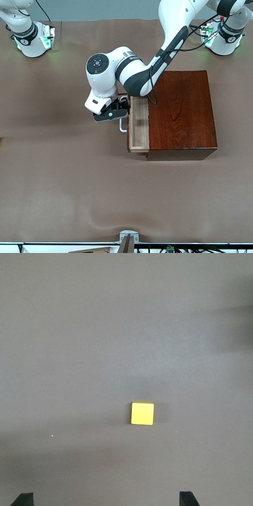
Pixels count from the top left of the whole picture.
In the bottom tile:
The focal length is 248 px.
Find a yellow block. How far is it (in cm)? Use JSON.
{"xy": [143, 413], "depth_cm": 56.3}
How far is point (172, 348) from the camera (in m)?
0.60
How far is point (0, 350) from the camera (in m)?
0.61
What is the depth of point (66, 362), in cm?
61.0
